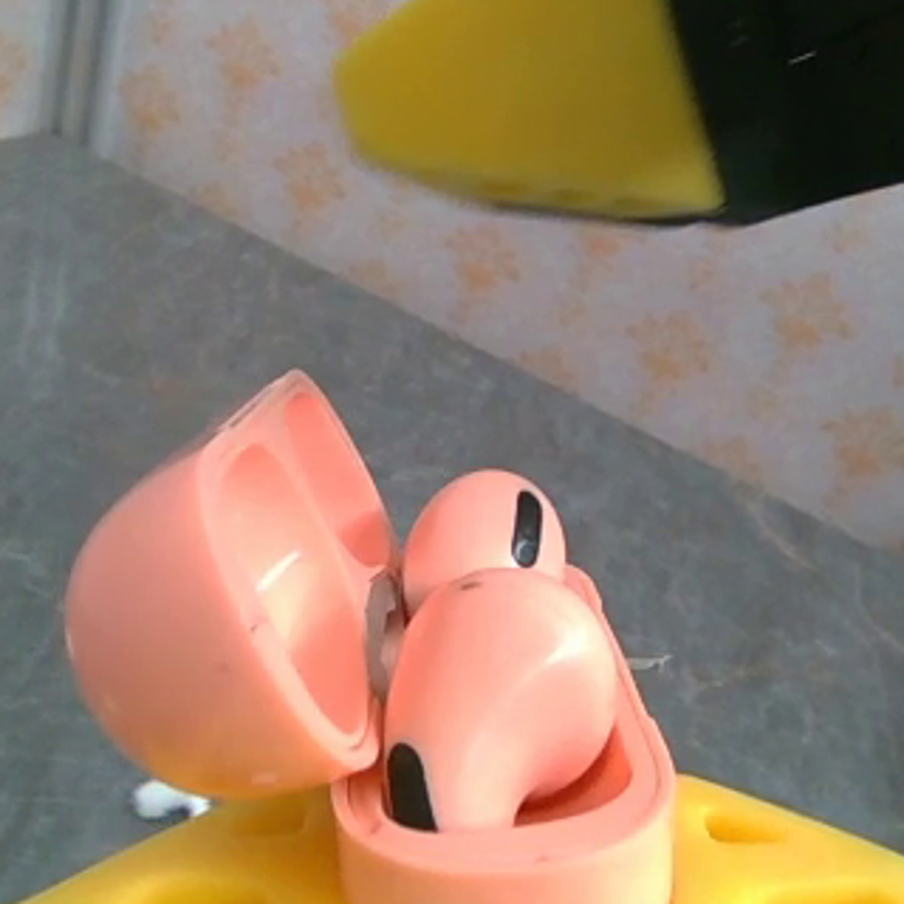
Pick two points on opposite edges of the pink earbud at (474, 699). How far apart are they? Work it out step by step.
True span ≈ 1.4 cm
Edges: (388, 699), (614, 699)
Span in pixels = 614 − 388 = 226 px
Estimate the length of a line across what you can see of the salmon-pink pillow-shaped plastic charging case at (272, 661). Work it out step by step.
True span ≈ 2.0 cm
Edges: (159, 472), (341, 774)
Span in pixels = √((341 − 159)² + (774 − 472)²) = 353 px
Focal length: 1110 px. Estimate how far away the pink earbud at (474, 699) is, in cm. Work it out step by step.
Distance from the camera = focal length × true span / span in pixels = 1110 × 1.4 / 226 = 6.9 cm
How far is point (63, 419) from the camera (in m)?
0.524
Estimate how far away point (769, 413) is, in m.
0.726
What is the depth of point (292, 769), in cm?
6.0
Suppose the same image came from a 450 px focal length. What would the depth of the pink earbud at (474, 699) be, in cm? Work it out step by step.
Distance from the camera = focal length × true span / span in pixels = 450 × 1.4 / 226 = 2.8 cm
